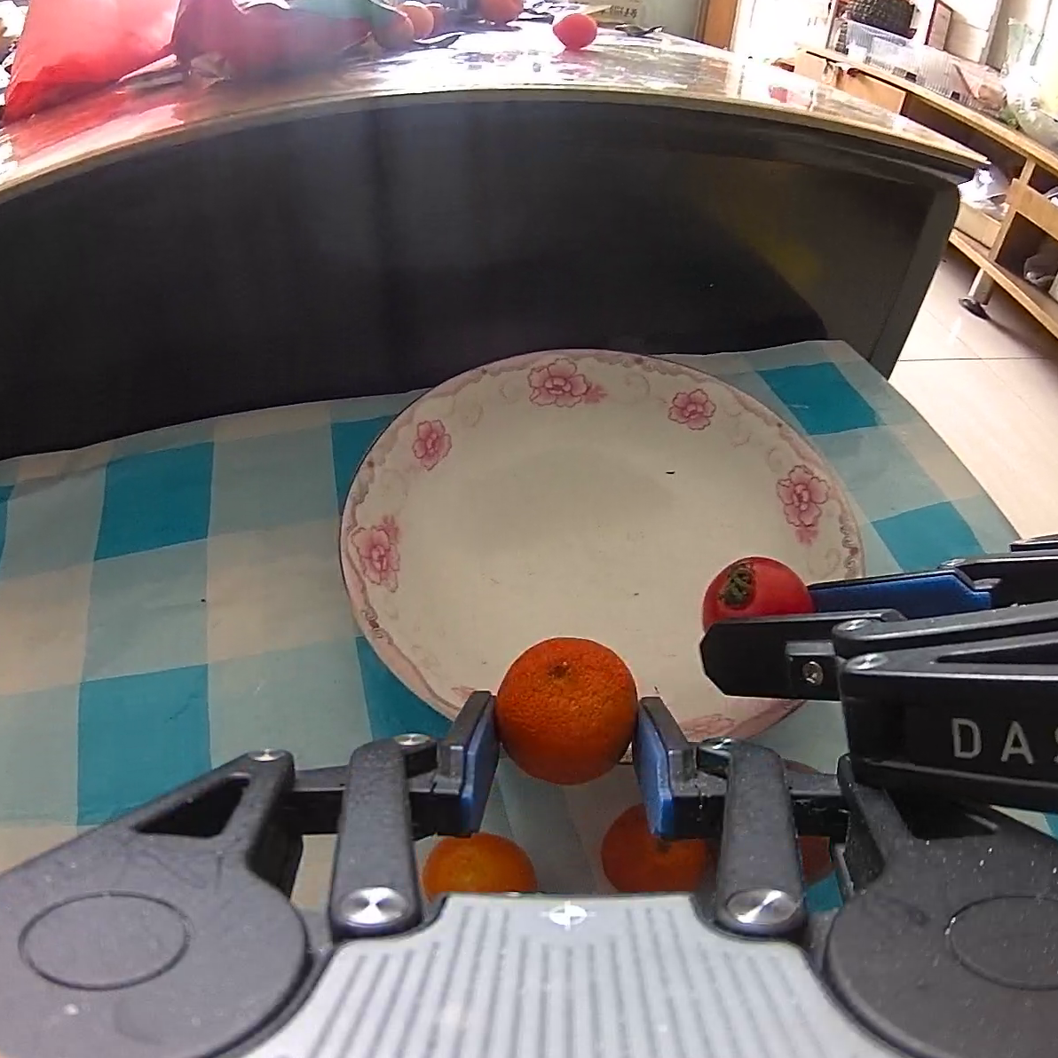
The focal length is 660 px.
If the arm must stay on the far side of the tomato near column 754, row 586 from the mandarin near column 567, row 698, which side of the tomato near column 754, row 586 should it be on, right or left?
right
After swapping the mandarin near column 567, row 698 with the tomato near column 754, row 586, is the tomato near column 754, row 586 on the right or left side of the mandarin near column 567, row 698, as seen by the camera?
left
